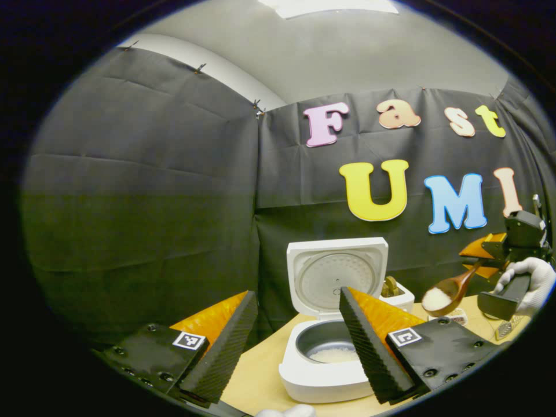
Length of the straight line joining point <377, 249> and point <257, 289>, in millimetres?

876 millimetres

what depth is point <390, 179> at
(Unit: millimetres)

803 millimetres

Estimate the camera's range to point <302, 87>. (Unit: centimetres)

215.8 centimetres

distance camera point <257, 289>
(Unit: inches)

41.0 inches

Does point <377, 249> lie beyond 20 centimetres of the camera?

Yes

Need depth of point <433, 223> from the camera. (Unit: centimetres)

66.8 centimetres

